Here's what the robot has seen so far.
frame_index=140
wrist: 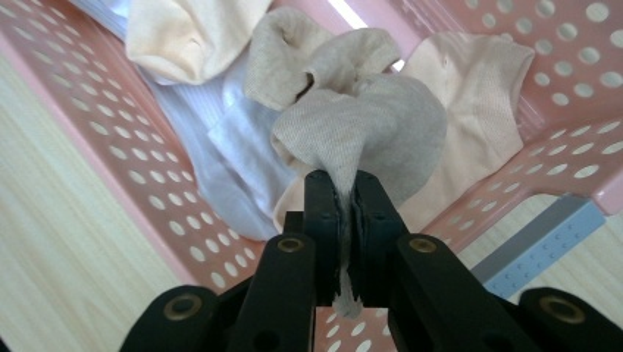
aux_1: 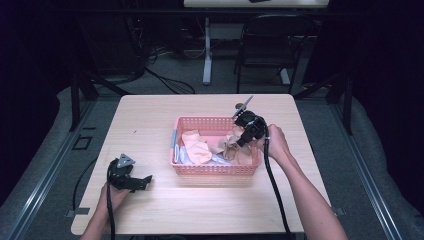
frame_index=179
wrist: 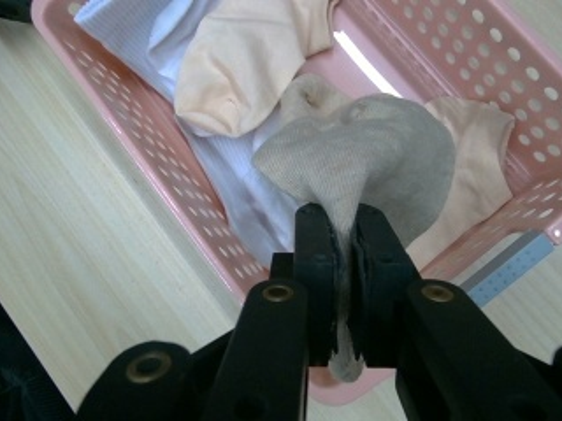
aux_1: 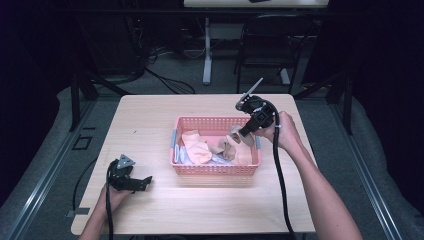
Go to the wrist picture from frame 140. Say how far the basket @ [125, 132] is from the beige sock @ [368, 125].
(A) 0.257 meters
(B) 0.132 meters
B
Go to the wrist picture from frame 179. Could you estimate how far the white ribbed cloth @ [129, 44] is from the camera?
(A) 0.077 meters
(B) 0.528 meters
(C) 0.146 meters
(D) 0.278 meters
D
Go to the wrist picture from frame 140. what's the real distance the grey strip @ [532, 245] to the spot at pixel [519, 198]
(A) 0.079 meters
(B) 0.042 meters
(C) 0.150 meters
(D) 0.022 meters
B
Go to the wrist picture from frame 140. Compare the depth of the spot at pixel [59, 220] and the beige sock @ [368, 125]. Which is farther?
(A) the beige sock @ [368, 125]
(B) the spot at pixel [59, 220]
B
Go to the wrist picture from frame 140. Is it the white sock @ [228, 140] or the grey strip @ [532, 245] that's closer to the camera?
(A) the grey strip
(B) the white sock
A
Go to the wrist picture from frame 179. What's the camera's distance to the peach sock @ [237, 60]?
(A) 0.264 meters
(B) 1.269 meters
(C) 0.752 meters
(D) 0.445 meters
A
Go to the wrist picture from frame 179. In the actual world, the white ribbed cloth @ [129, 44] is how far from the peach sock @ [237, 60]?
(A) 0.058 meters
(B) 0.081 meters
B
